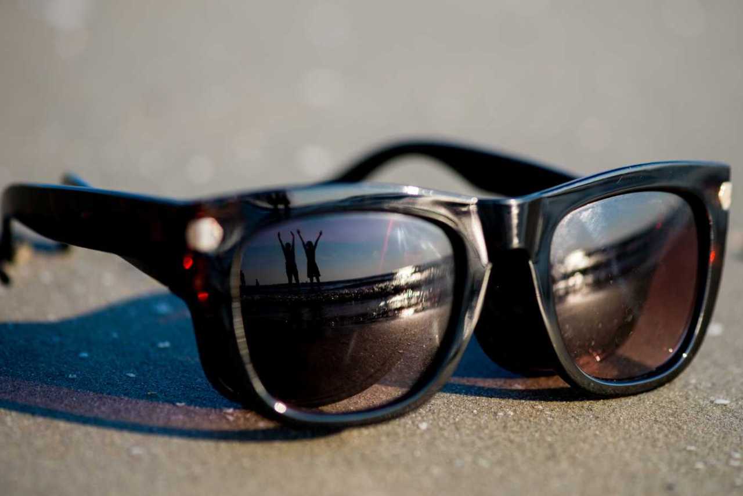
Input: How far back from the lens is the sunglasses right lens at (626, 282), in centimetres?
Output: 25.5 centimetres.
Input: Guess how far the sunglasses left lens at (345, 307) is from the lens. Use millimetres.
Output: 233 millimetres.
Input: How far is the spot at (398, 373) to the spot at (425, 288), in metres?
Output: 0.019 metres.
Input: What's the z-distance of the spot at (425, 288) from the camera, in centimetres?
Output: 23.6 centimetres.
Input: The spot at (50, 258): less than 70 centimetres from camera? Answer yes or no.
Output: Yes.
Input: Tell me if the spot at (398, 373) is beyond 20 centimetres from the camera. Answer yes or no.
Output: Yes.
